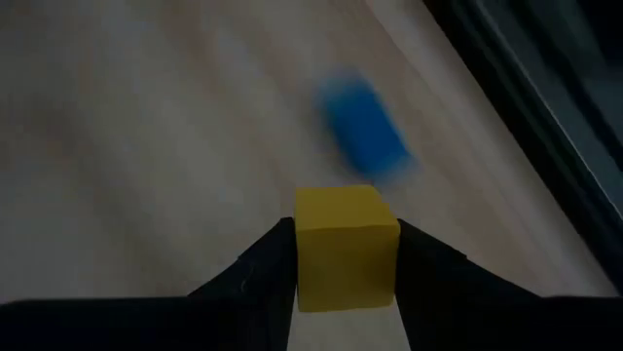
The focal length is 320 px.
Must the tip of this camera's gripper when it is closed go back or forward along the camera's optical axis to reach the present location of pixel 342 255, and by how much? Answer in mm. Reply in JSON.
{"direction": "back", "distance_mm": 20}

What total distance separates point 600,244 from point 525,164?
0.081 meters

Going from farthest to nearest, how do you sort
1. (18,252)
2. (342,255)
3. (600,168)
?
1. (600,168)
2. (18,252)
3. (342,255)

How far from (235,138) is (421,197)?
0.426ft

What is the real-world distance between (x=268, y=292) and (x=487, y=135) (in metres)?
0.215

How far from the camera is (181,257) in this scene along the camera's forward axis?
0.192 m

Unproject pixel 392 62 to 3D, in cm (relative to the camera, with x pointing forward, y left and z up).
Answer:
(21.8, -5.4, 7.9)

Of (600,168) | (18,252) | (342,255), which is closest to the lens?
(342,255)

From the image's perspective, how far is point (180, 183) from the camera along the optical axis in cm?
19.4

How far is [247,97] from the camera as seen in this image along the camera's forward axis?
0.203 metres

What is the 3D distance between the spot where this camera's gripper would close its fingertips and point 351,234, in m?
0.022

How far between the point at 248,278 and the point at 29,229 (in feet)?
0.624

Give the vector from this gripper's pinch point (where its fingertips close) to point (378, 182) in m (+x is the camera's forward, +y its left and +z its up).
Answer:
(0.102, -0.032, 0.015)

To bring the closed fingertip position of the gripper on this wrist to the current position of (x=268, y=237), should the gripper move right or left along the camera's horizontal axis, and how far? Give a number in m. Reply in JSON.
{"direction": "left", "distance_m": 0.023}

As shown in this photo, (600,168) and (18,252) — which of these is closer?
(18,252)

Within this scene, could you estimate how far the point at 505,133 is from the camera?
22.7 centimetres

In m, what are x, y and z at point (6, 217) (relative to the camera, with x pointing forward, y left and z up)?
(0.180, 0.177, -0.023)

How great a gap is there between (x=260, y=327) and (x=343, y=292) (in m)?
0.038

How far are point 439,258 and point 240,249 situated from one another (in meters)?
0.146

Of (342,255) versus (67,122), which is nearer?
(342,255)

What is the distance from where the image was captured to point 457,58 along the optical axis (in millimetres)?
225

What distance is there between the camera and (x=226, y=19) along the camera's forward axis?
0.204 m

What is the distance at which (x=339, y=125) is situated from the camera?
0.187 metres

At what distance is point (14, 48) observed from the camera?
0.186 meters

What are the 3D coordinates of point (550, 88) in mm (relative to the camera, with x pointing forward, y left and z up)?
(223, -168, 63)

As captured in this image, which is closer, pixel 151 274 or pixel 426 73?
pixel 151 274

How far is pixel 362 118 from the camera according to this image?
0.597 ft
